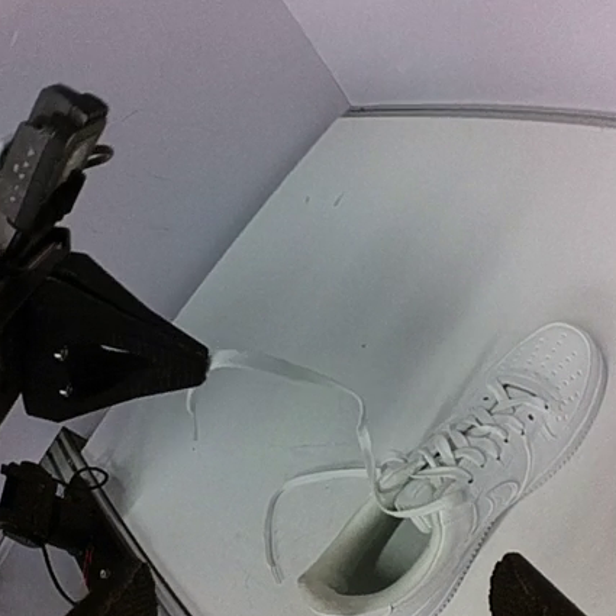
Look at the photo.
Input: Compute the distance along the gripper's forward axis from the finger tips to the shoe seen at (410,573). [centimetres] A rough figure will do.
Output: ~12 cm
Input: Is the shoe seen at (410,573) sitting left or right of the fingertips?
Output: right
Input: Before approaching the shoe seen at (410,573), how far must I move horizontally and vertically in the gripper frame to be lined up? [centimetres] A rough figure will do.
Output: 5 cm to the right, 17 cm down
